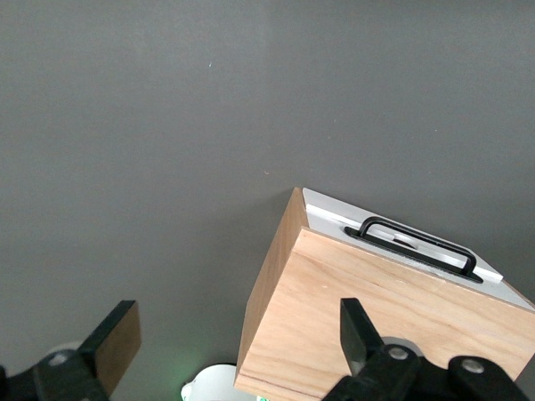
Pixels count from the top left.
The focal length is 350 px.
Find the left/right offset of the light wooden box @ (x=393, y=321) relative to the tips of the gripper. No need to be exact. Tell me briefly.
Roughly 18 cm right.
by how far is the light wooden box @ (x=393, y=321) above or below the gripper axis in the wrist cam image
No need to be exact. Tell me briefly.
A correction of 13 cm down.
